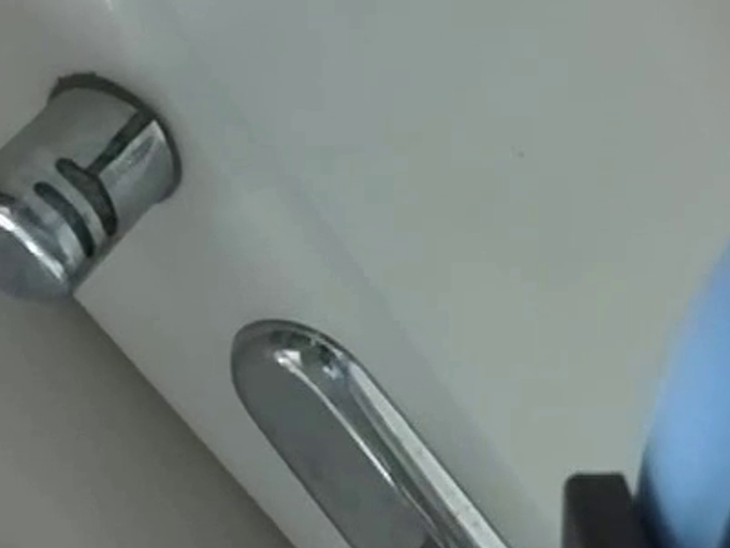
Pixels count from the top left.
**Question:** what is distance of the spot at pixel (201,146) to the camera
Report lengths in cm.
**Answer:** about 40.3 cm

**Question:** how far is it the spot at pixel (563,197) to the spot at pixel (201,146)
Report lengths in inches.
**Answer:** about 5.4 in

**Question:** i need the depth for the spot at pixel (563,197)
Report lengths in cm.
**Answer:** about 47.1 cm

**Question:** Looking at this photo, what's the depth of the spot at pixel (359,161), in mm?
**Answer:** about 415 mm

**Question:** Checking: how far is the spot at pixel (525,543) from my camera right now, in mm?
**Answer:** about 470 mm

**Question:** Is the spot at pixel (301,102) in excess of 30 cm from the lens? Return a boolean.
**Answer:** true

